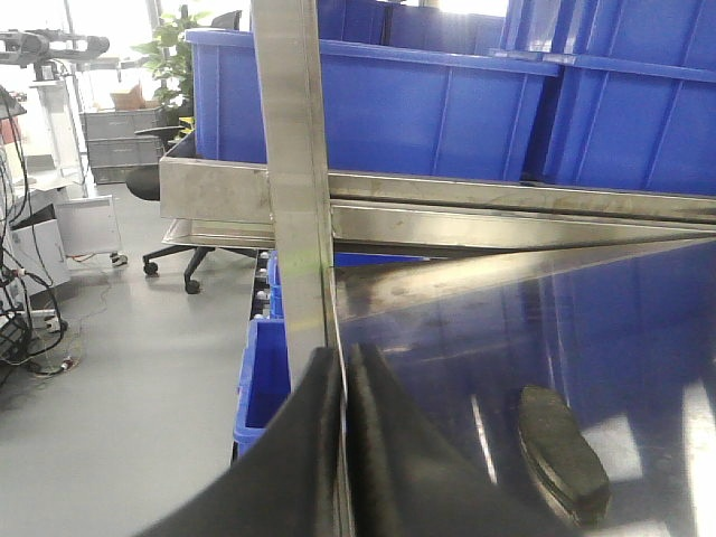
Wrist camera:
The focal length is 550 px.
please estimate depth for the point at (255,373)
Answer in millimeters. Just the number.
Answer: 975
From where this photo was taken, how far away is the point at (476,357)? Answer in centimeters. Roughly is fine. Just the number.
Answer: 44
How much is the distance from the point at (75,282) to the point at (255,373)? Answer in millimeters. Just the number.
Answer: 2048
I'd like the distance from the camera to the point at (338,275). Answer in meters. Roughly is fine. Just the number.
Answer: 0.62
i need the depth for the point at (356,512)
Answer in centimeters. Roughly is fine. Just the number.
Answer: 10
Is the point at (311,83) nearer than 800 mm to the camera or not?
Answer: yep
